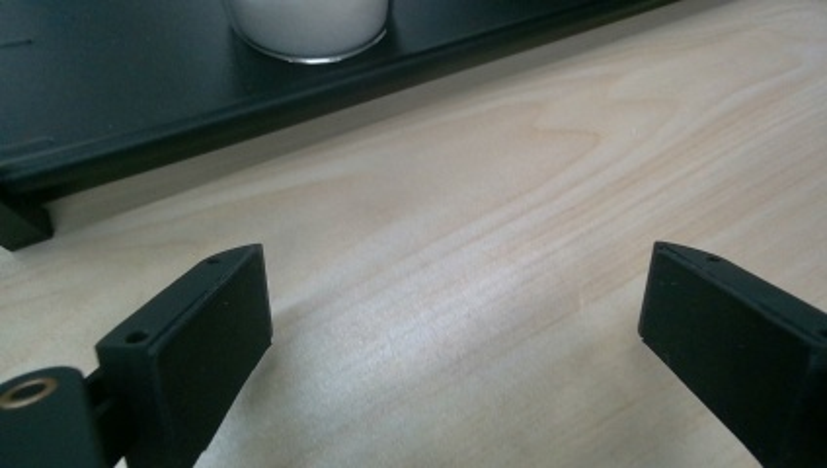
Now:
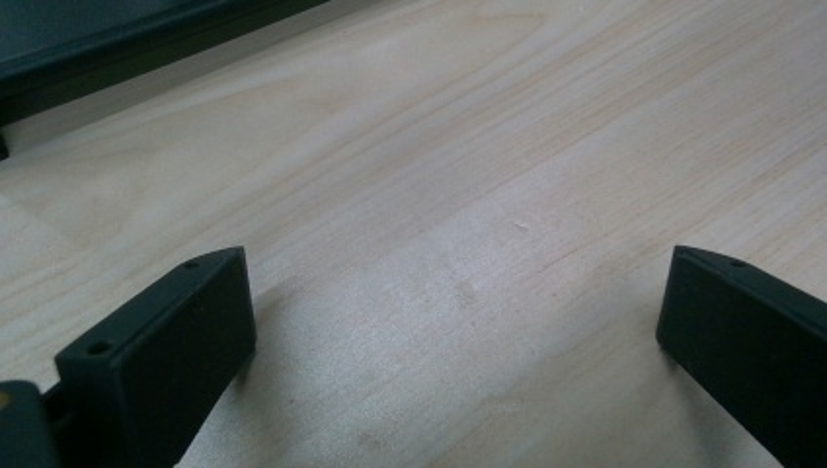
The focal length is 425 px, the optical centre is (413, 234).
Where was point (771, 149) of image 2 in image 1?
[810, 287]
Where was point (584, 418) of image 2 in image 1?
out of view
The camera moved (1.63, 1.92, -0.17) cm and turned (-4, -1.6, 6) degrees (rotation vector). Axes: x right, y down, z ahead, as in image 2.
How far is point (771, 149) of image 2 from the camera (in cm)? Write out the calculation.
In image 1: (810, 287)
Lens distortion: small
Without the rotation = (810, 287) rotated by (4, 1.6, -6) degrees = (834, 215)
Parallax in y = 215 - 149 = 66 px
Pixels from centre = 215 - 234 = -19 px
Depth = (focal length · move down - pixels from centre · move ahead) / parallax = (425 · 1.92 - (-19) · (-0.17)) / 66 = (816 - 3.23) / 66 = 812.77 / 66 = 12.3 cm
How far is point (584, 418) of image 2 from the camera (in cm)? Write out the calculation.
In image 1: out of view, so can't triangulate
Depth ≈ 8.9 cm
